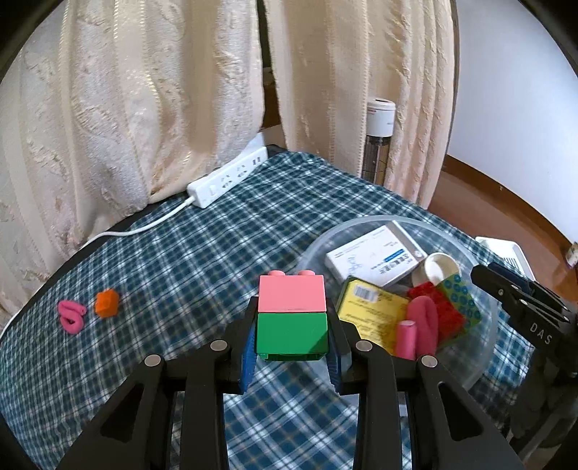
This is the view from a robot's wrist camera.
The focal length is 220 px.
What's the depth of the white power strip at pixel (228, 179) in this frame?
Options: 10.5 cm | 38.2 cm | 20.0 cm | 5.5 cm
38.2 cm
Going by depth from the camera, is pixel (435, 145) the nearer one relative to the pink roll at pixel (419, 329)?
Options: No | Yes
No
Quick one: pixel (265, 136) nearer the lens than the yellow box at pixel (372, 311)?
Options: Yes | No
No
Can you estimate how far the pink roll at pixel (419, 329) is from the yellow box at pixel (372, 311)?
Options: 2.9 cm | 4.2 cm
4.2 cm
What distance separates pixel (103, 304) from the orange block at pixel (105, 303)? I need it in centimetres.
0.5 cm
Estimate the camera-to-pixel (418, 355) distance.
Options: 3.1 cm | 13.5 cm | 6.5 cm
13.5 cm
